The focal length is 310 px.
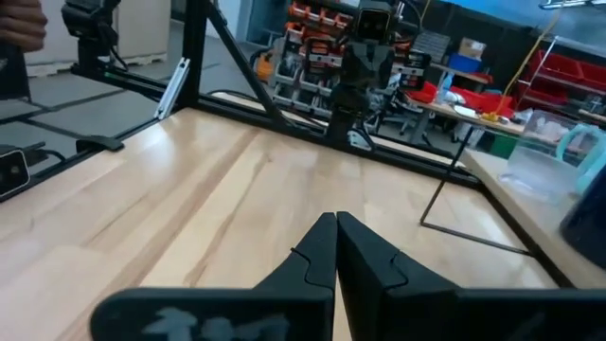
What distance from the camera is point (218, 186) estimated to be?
0.457 m

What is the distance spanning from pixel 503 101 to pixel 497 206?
6.924ft

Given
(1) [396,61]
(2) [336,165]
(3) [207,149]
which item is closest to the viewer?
(1) [396,61]

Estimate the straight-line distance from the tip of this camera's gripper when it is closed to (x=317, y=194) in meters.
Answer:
0.404

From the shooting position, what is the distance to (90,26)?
25.49 inches

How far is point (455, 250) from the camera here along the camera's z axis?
0.470 m

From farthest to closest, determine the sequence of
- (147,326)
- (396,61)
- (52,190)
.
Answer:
(396,61), (52,190), (147,326)

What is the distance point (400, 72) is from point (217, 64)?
3911mm

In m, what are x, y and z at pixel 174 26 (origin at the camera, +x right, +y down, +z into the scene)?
(-1.803, -2.031, 4.228)

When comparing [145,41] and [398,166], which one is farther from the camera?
[145,41]

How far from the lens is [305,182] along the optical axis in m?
0.538

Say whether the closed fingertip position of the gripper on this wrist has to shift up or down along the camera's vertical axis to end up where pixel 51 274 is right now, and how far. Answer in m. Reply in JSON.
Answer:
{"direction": "down", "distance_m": 0.072}

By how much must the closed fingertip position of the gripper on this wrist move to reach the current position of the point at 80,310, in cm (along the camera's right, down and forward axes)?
(-19.4, 9.5, 13.9)

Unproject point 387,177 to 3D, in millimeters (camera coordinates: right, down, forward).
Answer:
(177, 12, 646)

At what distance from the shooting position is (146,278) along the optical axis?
289mm

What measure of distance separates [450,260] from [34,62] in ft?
11.464

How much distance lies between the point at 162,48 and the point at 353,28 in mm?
4173

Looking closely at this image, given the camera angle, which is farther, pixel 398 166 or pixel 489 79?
pixel 489 79

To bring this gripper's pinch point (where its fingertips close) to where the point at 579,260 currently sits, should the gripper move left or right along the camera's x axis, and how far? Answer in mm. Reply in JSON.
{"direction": "right", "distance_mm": 203}

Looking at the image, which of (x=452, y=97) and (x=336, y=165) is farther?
(x=452, y=97)

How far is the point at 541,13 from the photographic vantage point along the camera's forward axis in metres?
3.844

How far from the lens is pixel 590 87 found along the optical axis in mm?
3596

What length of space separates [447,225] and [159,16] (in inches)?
166.95

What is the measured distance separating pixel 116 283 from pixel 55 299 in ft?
0.144

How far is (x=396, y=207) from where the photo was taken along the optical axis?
53.9 centimetres

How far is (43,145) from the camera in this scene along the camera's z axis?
1.206ft

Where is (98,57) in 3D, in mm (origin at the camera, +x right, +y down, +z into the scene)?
(-473, -263, 695)
